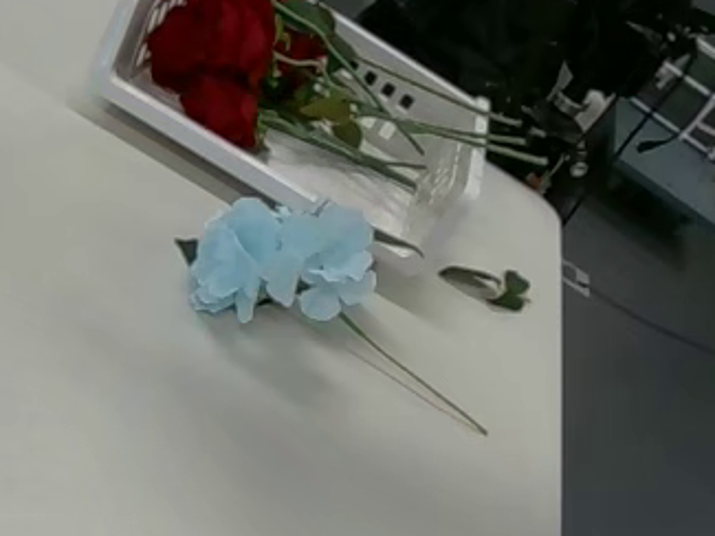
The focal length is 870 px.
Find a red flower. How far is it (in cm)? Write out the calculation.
Location: (223, 106)
Edge pixels: (188, 84), (256, 125)
Apparent span = sqrt((256 - 188)**2 + (125 - 84)**2) = 79 px
Actual span ~ 7.7 cm
Distance from the camera = focal length * actual span / apparent span = 870 * 7.7 / 79 = 84.8 cm
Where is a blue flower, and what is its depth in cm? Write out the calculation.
Location: (234, 258)
Edge pixels: (213, 313), (257, 201)
Apparent span = sqrt((257 - 213)**2 + (313 - 201)**2) = 120 px
Actual span ~ 9.4 cm
Distance from the camera = focal length * actual span / apparent span = 870 * 9.4 / 120 = 68.2 cm
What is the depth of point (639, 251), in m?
3.33
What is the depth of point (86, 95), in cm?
81.7
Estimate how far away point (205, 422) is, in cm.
59.3
